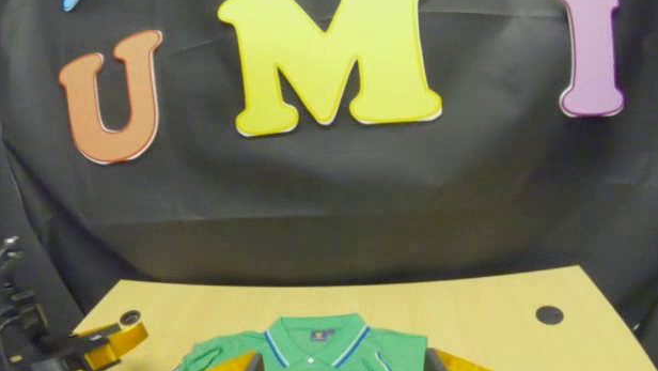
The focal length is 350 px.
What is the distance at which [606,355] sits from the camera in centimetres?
35.1

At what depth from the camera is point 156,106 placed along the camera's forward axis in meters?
0.60

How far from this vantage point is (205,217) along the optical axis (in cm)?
65.8

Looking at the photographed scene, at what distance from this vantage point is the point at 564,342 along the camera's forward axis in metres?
0.41

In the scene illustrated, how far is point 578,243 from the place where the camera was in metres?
0.59

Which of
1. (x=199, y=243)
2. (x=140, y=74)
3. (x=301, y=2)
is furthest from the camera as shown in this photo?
(x=199, y=243)

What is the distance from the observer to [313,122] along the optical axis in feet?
1.91

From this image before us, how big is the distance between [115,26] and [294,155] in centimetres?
51.6

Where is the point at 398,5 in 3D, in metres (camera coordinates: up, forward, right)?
(0.346, 0.497, 0.112)

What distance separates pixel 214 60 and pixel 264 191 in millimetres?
295

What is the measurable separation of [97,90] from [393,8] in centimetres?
61.9

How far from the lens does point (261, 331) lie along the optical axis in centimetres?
56.7

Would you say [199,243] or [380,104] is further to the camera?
[199,243]

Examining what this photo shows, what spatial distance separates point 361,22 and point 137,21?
0.45 m

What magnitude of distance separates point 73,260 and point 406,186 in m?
0.89

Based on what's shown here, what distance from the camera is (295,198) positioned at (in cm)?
62.8

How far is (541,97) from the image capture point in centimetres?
50.2

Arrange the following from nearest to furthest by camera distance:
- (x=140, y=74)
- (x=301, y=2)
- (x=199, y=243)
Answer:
(x=301, y=2) → (x=140, y=74) → (x=199, y=243)

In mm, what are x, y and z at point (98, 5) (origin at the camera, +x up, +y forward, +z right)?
(476, 532, -516)

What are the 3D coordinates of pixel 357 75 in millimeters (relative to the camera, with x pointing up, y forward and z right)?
(209, 545, 45)

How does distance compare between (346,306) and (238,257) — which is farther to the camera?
(238,257)

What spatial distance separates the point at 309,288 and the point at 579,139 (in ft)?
2.11
